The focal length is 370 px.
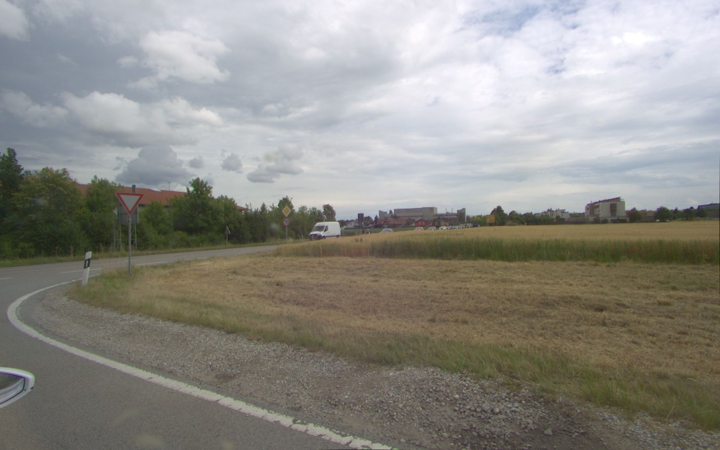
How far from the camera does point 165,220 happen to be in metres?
41.9

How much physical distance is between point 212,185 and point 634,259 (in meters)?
44.3

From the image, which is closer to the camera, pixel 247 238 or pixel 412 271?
pixel 412 271

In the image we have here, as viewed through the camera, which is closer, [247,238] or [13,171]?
[13,171]

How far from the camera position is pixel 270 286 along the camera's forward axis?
10.7 m

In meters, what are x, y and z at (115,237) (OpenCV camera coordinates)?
(-22.92, 0.50, 34.47)

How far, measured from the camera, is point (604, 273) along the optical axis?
11.8 meters

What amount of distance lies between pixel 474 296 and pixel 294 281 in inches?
213

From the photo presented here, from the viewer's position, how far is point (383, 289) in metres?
9.77

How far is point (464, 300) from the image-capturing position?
26.7 feet

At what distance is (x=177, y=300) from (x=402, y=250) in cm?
1250

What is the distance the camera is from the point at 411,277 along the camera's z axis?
481 inches

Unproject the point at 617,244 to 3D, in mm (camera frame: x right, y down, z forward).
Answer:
(10875, 524, 15584)

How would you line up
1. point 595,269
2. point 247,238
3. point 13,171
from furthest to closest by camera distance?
1. point 247,238
2. point 13,171
3. point 595,269

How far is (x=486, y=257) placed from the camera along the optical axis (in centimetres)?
1728

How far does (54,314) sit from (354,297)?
5989 mm

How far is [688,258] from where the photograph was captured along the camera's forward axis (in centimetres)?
1454

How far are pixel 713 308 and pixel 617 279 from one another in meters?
3.88

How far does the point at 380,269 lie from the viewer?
13747mm

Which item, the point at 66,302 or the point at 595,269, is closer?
the point at 66,302

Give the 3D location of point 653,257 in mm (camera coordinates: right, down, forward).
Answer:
(11933, 1004, 15013)

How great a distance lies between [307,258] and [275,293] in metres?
9.43

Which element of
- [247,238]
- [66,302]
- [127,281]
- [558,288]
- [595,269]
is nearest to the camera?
[66,302]
